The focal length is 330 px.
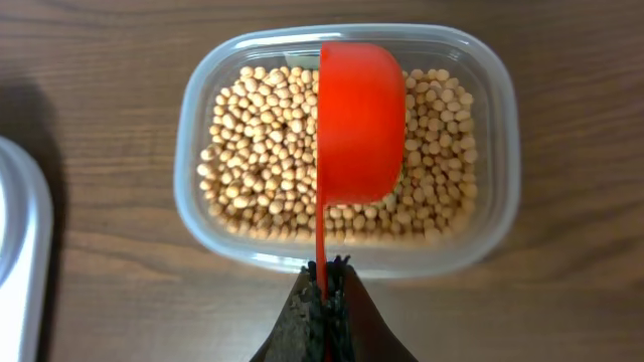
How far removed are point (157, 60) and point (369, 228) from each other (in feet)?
0.702

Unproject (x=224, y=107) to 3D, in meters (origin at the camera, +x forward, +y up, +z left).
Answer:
(0.177, 0.039, 0.051)

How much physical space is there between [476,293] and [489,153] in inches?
3.82

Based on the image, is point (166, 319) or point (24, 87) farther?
point (24, 87)

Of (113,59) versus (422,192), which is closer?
(422,192)

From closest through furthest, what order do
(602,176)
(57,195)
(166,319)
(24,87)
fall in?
(602,176) < (166,319) < (57,195) < (24,87)

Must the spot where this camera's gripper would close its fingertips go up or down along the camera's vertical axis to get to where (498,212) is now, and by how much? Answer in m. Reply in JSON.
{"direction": "up", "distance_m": 0.020}

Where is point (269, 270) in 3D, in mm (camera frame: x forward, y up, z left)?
(220, -62, 34)

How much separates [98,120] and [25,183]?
0.066 meters

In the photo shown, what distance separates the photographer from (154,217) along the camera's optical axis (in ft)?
0.780

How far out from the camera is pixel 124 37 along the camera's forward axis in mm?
265

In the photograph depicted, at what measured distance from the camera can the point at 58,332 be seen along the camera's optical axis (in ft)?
0.770

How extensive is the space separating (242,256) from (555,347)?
190mm

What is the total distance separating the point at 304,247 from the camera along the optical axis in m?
0.153

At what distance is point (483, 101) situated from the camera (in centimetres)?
15.7

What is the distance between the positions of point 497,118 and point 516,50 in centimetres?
10.6

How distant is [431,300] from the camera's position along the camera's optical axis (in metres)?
0.204

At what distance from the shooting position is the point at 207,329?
22.0 centimetres

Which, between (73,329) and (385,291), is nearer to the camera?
(385,291)

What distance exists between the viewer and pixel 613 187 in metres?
0.199

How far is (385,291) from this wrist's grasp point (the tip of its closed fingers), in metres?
0.127

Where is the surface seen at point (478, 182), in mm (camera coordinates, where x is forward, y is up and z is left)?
(157, -2, -77)

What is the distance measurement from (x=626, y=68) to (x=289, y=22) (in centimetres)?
22.8

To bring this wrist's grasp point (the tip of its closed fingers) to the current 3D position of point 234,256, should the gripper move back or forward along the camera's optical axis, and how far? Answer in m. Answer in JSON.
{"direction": "forward", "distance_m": 0.057}

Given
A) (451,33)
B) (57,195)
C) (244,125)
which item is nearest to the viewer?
(451,33)

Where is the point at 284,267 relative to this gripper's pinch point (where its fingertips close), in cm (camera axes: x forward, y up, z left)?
(5.3, -0.5, 1.6)

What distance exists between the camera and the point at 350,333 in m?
0.061
